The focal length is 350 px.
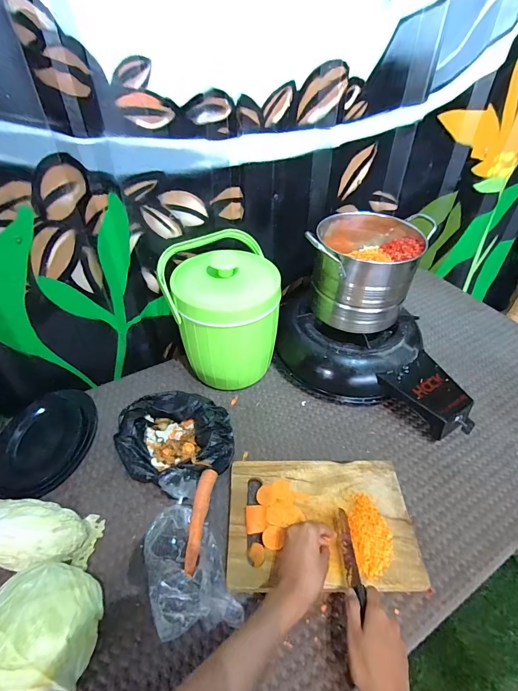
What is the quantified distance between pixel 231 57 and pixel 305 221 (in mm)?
363

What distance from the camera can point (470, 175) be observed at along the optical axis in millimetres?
1110

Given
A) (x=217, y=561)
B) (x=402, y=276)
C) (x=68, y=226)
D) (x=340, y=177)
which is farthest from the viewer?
(x=340, y=177)

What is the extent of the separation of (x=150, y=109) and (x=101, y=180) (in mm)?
145

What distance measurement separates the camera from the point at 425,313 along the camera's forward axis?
0.986 m

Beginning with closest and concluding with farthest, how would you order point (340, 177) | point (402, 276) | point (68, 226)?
1. point (68, 226)
2. point (402, 276)
3. point (340, 177)

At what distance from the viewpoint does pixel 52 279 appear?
0.650 metres

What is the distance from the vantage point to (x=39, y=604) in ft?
1.358

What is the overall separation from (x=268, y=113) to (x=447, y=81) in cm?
50.4

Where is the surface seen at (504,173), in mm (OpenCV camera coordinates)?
(826, -578, 1165)

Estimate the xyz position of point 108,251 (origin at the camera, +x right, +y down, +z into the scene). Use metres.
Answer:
(-0.281, -0.176, 0.646)

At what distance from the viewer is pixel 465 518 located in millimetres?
593

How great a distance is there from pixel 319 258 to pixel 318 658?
0.652 m

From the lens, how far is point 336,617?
0.488 metres

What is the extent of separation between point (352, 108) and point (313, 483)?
30.88 inches

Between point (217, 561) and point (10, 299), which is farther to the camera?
point (10, 299)

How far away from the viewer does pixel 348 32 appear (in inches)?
27.74

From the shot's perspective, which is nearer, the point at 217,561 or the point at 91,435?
the point at 217,561

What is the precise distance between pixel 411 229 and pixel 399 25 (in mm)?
423

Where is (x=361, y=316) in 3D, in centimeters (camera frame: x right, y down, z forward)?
(22.1, -6.2, 74.9)

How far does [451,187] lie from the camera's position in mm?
1089

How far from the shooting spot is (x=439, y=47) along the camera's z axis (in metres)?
0.763
